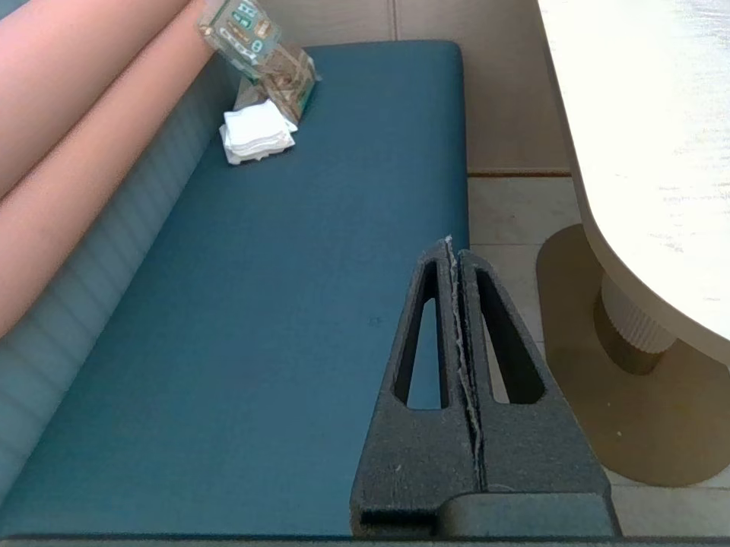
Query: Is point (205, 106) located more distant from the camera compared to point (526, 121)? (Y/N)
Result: N
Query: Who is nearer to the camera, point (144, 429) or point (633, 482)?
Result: Point (144, 429)
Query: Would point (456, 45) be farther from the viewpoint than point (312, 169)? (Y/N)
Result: Y
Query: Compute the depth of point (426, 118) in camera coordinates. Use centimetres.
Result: 107.3 cm
